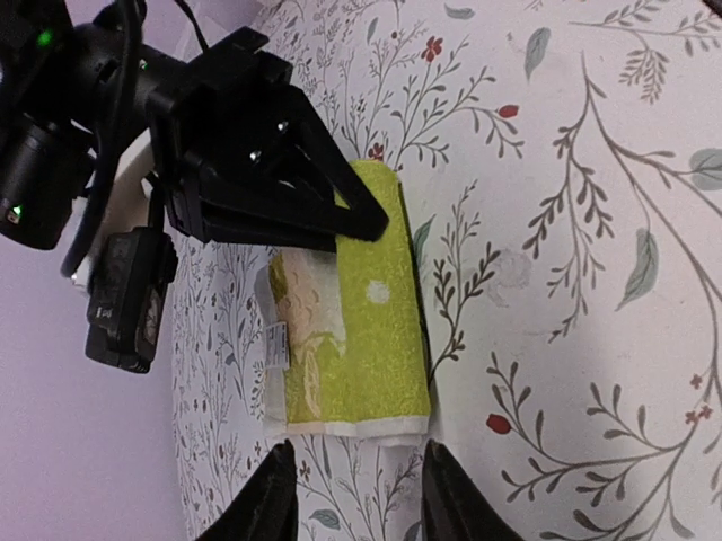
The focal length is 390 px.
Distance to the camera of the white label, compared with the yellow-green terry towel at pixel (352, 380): farther.
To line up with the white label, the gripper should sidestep left.
